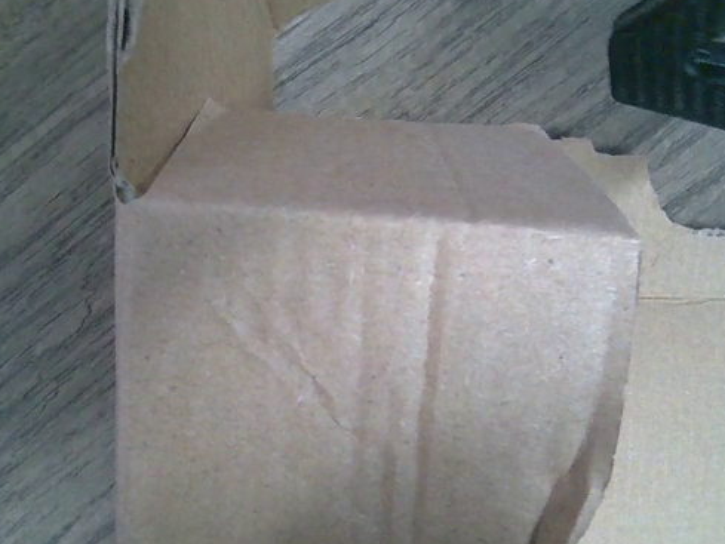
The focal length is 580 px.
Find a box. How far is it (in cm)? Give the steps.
Position in the image: (377, 316)
Edges: (117, 346), (629, 346)
Apparent size = 629 - 117 = 512 px
Actual size ≈ 5.6 cm
Depth = focal length × actual size / apparent size = 580 × 5.6 / 512 = 6.3 cm
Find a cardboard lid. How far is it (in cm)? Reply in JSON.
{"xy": [186, 49], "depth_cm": 8.3}
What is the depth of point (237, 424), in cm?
6.4
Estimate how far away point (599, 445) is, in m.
0.067
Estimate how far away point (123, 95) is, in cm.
6.2
